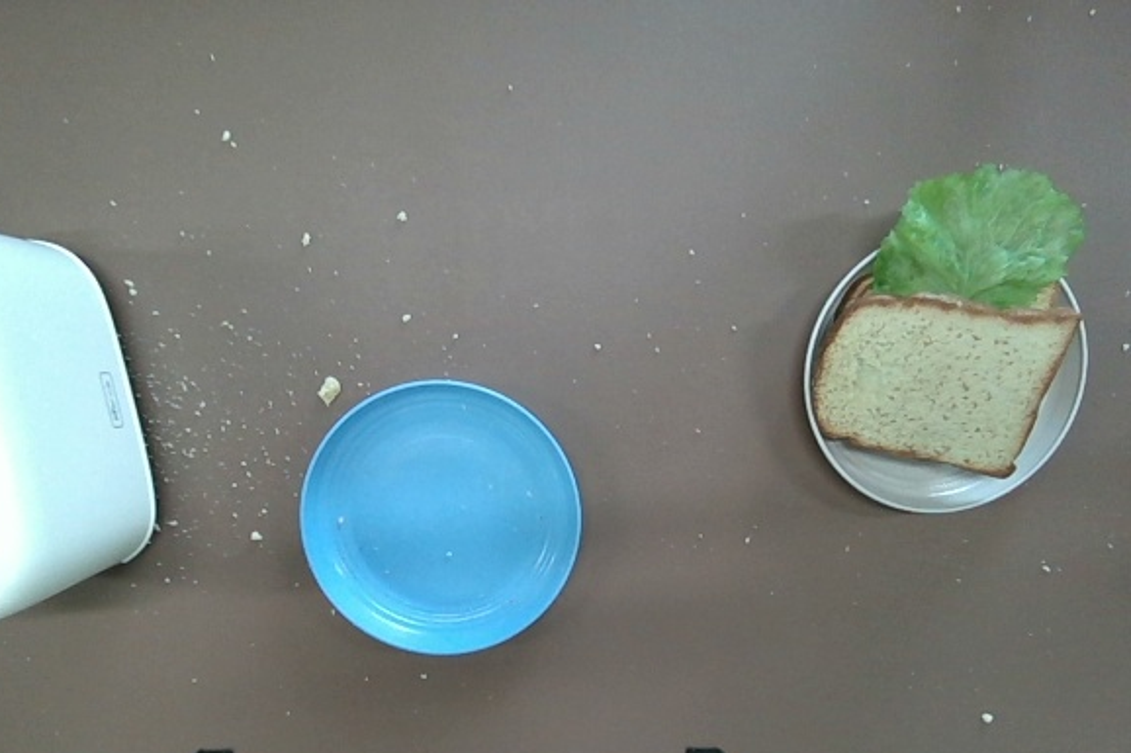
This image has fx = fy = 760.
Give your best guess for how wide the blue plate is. The width across the blue plate works out to 7.8 inches.
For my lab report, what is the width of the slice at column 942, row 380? In reality, the slice at column 942, row 380 is 5.7 inches wide.
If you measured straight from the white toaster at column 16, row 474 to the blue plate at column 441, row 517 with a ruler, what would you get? distance from the white toaster at column 16, row 474 to the blue plate at column 441, row 517 is roughly 10.4 inches
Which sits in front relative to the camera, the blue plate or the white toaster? Checking the blue plate against the white toaster, the one with less depth is the white toaster.
